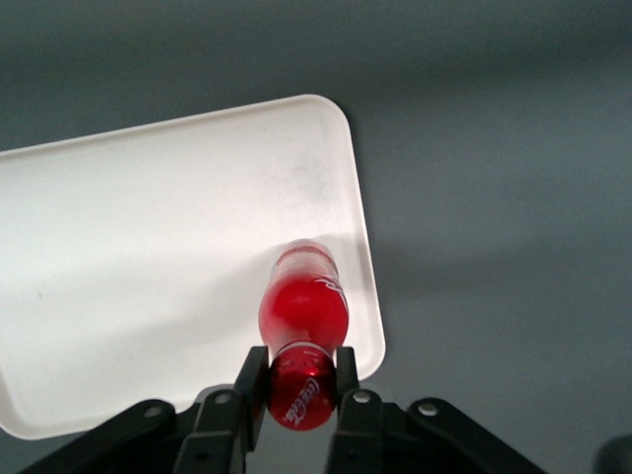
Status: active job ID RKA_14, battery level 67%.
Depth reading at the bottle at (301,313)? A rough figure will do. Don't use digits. Eighteen centimetres.
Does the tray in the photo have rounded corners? Yes, it does
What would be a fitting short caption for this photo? Robot gripper at a red bottle
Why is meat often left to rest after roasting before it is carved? Resting helps the meat hold on to its juices when it is cut.
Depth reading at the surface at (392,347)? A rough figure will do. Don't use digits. Thirty-seven centimetres.
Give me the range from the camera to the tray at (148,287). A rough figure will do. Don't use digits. Thirty-five centimetres.
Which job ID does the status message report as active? RKA_14
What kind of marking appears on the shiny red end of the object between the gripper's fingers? White cursive lettering
